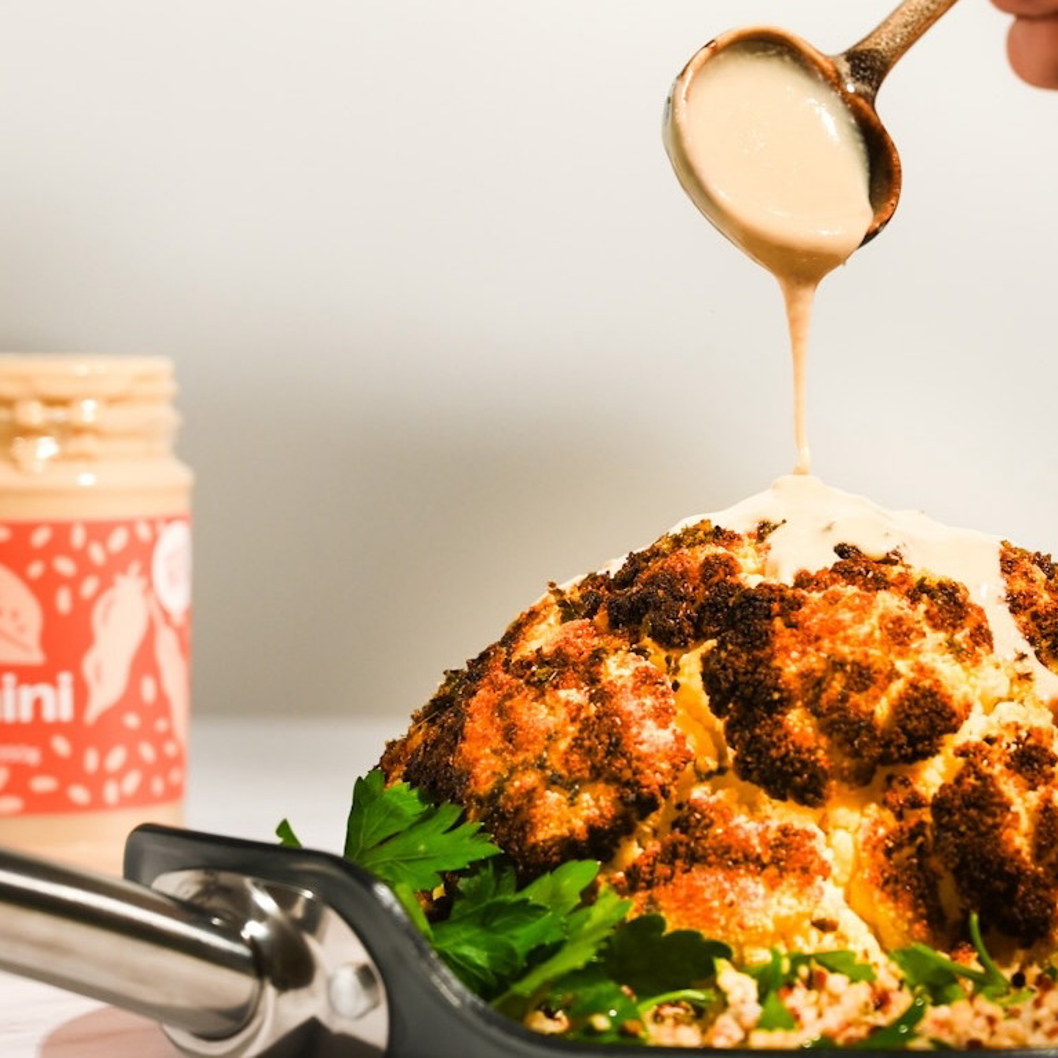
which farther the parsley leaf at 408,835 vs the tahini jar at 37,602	tahini jar
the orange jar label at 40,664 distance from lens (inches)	28.5
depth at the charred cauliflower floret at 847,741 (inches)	20.7
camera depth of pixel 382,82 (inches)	36.7
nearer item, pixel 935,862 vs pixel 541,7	pixel 935,862
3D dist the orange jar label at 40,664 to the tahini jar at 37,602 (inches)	0.6
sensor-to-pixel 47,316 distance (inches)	36.8
